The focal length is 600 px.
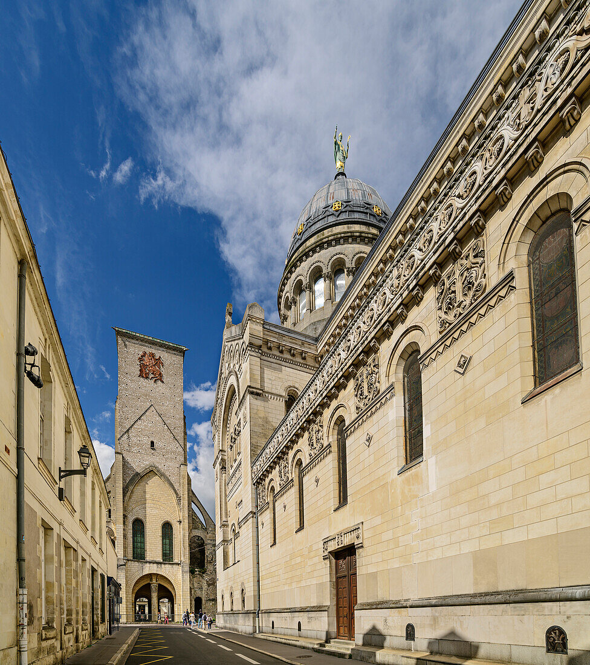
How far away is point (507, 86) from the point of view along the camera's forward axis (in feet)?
36.1

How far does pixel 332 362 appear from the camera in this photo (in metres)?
17.1

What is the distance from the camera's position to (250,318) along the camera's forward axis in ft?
103

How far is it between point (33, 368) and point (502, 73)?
1038 centimetres

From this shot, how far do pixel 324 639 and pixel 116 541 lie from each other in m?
40.3

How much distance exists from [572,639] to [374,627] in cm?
682

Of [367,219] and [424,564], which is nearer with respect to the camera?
[424,564]

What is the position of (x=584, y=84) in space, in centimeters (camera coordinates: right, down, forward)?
(354, -303, 733)

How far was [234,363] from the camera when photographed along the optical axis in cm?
3494

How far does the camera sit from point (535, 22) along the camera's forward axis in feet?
31.1

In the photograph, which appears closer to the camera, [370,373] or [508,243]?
[508,243]

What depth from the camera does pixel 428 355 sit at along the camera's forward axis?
11273 mm

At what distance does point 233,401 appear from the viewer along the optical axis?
36.3 metres

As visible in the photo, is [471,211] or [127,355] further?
[127,355]

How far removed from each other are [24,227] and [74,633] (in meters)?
11.3

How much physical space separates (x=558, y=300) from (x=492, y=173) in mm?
2464

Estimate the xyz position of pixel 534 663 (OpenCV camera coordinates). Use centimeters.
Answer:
(291, 402, 729)

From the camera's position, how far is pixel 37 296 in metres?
11.7

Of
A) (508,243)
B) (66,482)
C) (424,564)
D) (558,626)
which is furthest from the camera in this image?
(66,482)

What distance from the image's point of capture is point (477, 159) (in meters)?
9.93

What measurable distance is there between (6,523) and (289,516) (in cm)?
1443

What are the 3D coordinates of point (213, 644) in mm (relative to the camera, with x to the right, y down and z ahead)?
(-2979, 11332, 21812)

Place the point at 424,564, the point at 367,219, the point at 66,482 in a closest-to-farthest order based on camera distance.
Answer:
the point at 424,564 < the point at 66,482 < the point at 367,219
